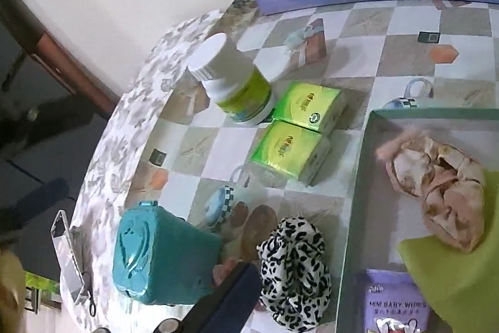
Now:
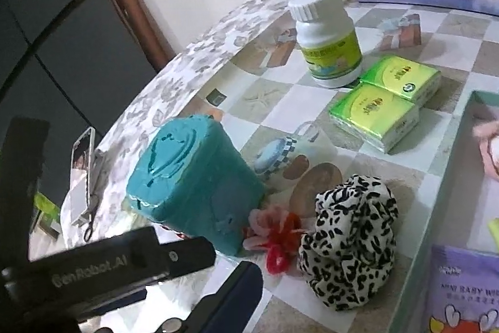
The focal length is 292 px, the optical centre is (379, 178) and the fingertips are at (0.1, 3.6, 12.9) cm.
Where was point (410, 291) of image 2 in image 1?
[345, 312]
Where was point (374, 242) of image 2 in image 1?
[309, 278]
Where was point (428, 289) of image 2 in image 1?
[362, 306]
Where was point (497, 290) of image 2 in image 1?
[414, 302]
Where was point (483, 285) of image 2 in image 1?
[402, 299]
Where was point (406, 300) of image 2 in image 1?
[344, 319]
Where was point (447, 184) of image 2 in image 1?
[357, 215]
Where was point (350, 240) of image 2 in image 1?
[290, 282]
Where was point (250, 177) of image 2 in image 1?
[204, 239]
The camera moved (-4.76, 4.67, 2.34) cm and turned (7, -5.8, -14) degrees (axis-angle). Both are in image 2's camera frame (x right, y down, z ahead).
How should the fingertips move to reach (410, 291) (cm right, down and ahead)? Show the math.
Match in image 1: (345, 312)
Lens distortion: too large to triangulate
Depth by eye ≈ 15.2 cm
Right of the camera ≈ 1.7 cm
Down from the camera ≈ 6.2 cm
Offset = (right, down, depth) - fingertips = (1.7, 6.2, 15.2) - (0.1, 3.6, 12.9) = (1.6, 2.6, 2.3) cm
Between the fingers? no
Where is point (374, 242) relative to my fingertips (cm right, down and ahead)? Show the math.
Match in image 1: (309, 278)
Lens distortion: too large to triangulate
Depth by eye ≈ 17.3 cm
Right of the camera = (x - centre x) · depth / focal length = (374 - 379) · 17.3 / 292 = -0.3 cm
Down from the camera = (y - centre y) · depth / focal length = (242 - 178) · 17.3 / 292 = 3.8 cm
Offset = (right, down, depth) - fingertips = (-0.3, 3.8, 17.3) - (0.1, 3.6, 12.9) = (-0.4, 0.2, 4.4) cm
Between the fingers? no
